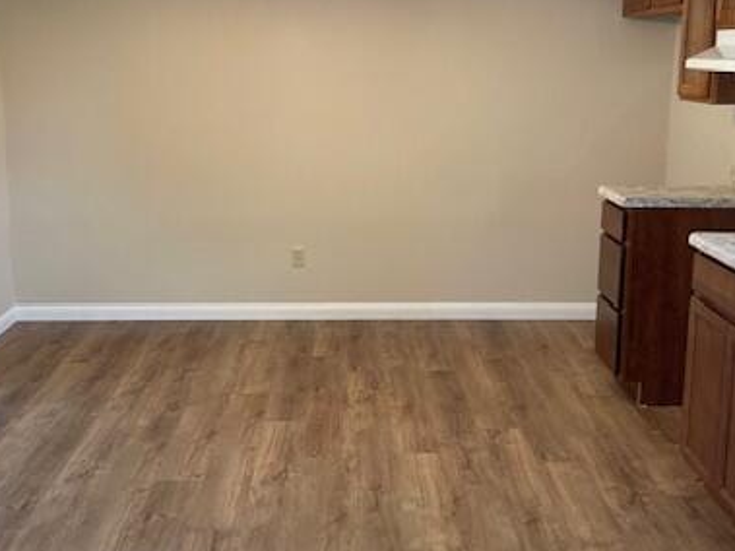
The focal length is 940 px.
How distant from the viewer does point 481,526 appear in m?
3.36

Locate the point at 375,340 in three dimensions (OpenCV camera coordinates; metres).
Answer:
(0.04, 0.37, 5.42)

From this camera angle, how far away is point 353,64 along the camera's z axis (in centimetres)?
545

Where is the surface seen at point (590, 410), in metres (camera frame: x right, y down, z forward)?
(1.03, 0.62, 4.40)

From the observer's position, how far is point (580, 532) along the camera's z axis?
333 centimetres

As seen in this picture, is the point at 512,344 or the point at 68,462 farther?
the point at 512,344

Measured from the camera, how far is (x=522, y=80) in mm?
5496

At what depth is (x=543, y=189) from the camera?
565 centimetres

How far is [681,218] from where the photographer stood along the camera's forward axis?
4192 mm

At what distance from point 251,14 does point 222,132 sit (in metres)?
0.71

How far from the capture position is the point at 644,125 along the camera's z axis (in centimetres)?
555

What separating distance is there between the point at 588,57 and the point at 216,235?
96.8 inches

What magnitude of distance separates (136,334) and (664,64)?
347 centimetres

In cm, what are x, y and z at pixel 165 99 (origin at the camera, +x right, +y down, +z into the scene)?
(-119, -104, 548)

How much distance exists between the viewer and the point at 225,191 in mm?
5636

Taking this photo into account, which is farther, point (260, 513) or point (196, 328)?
point (196, 328)

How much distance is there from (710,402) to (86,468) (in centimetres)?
239

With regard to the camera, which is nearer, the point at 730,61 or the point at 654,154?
the point at 730,61

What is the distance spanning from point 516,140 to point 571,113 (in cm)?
35

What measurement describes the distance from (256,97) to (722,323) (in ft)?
10.4

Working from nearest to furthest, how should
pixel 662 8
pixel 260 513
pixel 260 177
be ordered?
pixel 260 513 → pixel 662 8 → pixel 260 177

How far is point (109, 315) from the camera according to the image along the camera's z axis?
19.0 ft

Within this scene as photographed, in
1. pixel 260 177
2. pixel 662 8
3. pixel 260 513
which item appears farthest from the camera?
pixel 260 177
